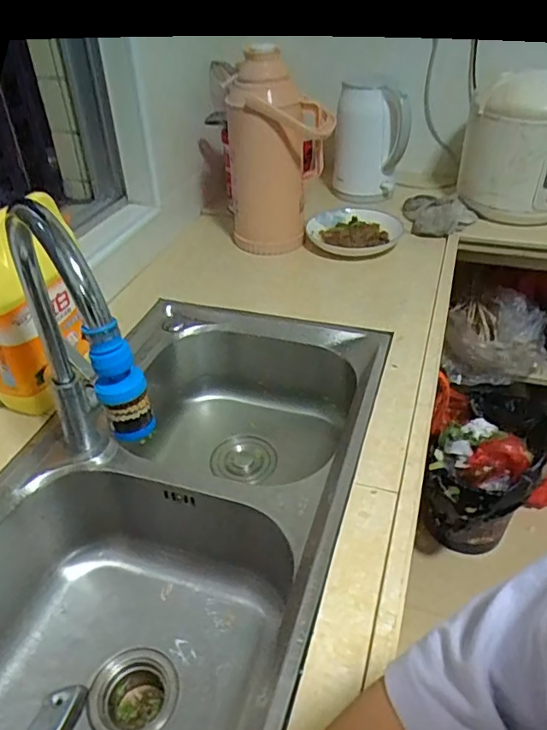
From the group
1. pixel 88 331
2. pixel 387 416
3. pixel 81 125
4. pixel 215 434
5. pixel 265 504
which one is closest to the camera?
pixel 88 331

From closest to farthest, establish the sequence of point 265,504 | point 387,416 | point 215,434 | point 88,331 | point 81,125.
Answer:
1. point 88,331
2. point 265,504
3. point 387,416
4. point 215,434
5. point 81,125

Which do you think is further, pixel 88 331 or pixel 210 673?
pixel 210 673

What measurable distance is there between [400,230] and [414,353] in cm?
43.5

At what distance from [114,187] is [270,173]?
0.34m

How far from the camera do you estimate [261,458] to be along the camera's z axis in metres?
0.92

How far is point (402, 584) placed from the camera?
1.846 feet

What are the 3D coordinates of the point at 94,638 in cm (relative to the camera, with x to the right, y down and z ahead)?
(-23.7, 36.2, 74.3)

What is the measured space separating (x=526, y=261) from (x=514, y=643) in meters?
1.07

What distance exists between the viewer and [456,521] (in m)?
1.27

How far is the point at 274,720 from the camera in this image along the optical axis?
18.77 inches

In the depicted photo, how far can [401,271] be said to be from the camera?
3.586 ft

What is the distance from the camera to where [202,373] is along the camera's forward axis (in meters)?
1.00

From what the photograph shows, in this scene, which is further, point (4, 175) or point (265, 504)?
point (4, 175)

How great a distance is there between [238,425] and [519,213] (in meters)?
0.72

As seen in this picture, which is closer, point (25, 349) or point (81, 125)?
point (25, 349)

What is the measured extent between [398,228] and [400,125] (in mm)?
327

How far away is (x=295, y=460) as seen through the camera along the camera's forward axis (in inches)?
38.23

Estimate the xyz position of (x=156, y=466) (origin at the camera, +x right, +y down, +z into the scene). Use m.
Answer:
(-0.155, 0.134, 0.745)

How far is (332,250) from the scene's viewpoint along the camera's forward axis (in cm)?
114.3

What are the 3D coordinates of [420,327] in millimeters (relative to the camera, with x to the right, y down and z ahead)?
(253, -64, 963)

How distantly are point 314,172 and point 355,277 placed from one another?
0.28 metres

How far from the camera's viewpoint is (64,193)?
1233 mm
